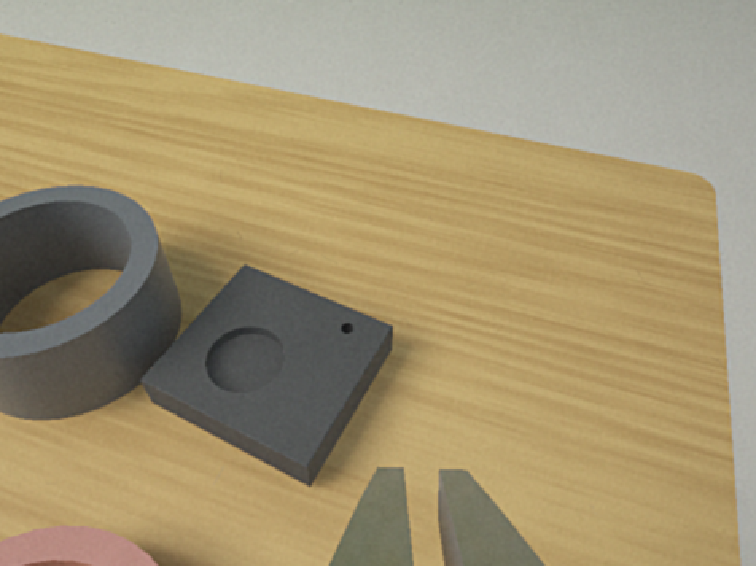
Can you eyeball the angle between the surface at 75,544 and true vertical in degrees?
~90°
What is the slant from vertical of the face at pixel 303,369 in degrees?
~90°
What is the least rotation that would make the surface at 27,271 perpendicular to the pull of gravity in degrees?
~90°
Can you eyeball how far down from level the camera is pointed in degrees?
~49°
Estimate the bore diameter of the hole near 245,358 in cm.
~3 centimetres
